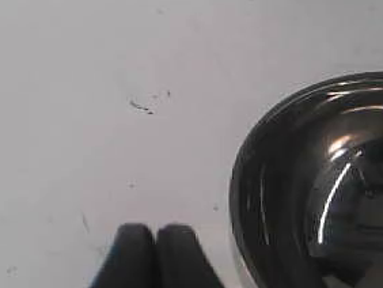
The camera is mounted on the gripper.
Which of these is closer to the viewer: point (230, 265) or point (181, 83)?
point (230, 265)
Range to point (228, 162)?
298 millimeters
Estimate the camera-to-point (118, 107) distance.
321 millimeters
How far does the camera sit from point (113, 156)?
299 millimeters
